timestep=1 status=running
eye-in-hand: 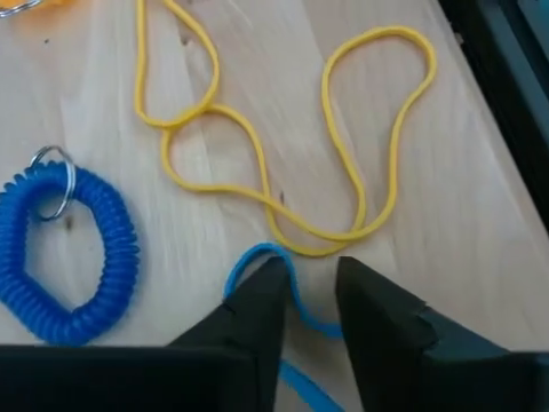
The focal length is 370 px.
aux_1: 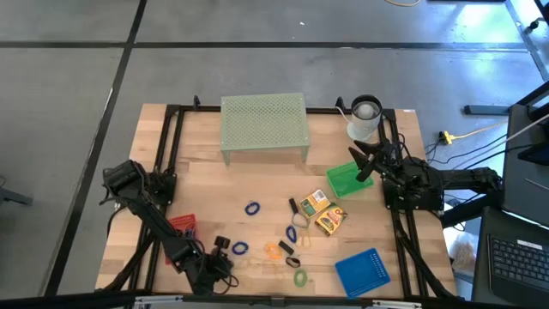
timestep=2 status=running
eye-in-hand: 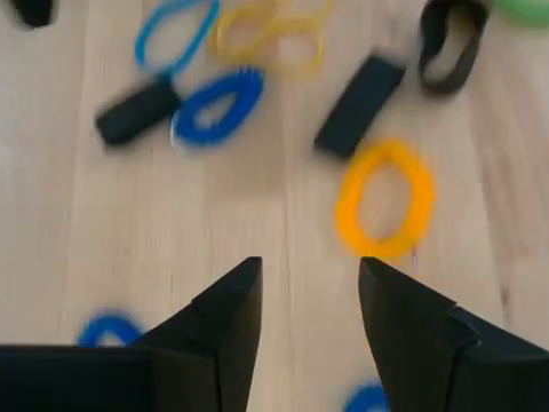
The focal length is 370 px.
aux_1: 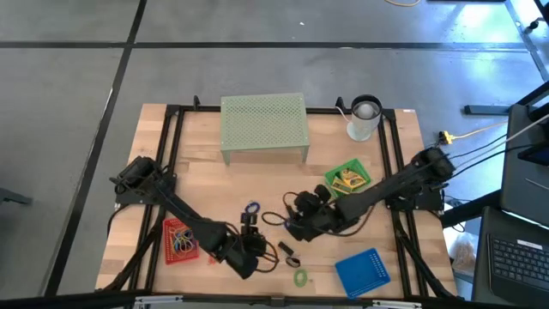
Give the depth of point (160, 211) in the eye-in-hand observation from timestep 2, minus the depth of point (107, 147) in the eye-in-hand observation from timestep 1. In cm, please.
9.4 centimetres

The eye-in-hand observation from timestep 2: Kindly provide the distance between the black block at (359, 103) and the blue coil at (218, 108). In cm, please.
8.4 centimetres

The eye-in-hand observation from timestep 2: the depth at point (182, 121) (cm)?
22.0 centimetres

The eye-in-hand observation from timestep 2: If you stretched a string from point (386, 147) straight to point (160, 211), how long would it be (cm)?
13.1 centimetres

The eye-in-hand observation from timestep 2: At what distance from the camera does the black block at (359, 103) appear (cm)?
18.3 centimetres

